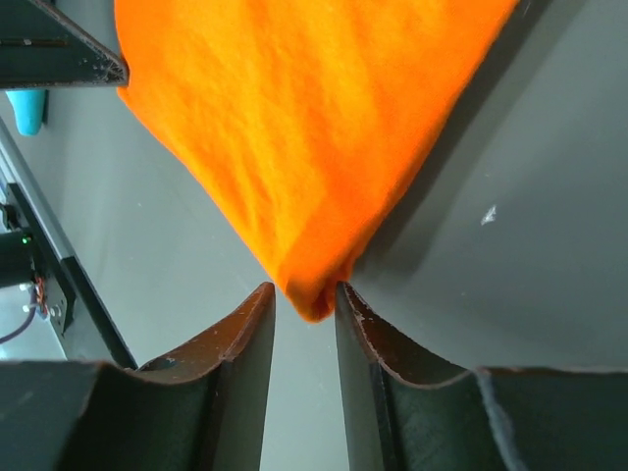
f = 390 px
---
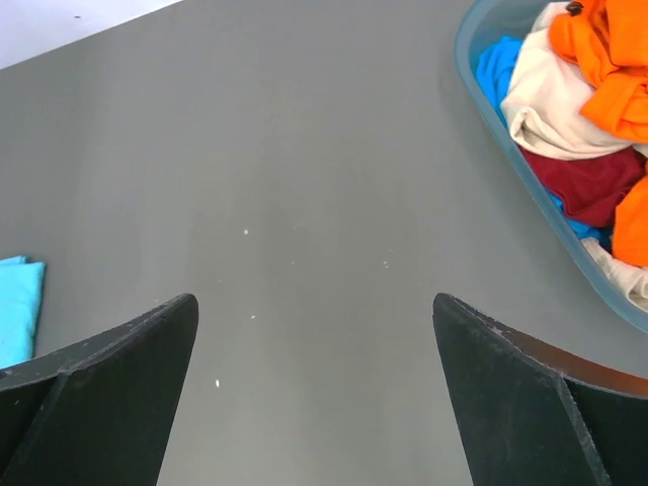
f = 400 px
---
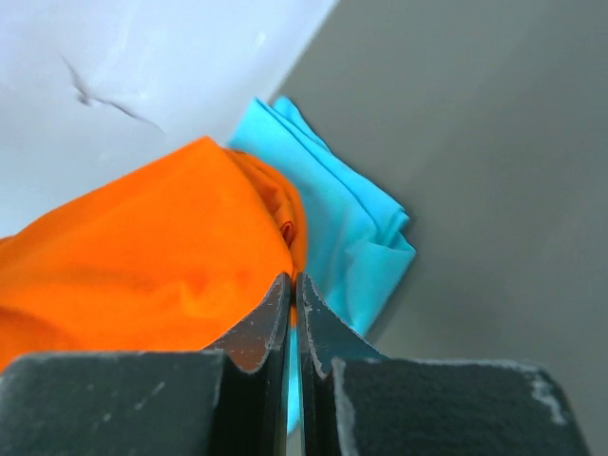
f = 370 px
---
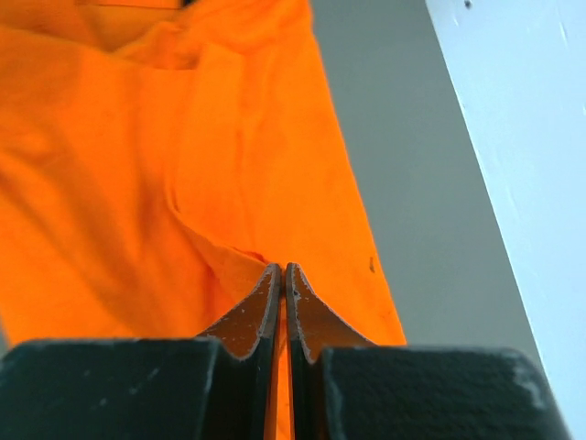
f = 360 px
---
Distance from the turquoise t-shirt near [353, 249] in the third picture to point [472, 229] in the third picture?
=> Approximately 64 mm
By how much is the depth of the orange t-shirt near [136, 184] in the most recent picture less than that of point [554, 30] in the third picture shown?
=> 29 mm
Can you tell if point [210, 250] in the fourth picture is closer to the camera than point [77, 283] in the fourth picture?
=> No
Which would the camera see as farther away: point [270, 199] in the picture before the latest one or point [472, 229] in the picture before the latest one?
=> Point [270, 199] in the picture before the latest one
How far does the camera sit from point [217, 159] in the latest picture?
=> Approximately 193 mm
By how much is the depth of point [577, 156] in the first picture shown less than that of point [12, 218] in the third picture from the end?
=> 557 mm
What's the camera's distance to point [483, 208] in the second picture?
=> Approximately 413 mm
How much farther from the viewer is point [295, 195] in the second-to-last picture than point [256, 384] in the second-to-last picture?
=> Approximately 184 mm
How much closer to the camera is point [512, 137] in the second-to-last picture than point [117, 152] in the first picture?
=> 89 mm
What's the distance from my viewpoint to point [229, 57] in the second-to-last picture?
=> Approximately 370 mm
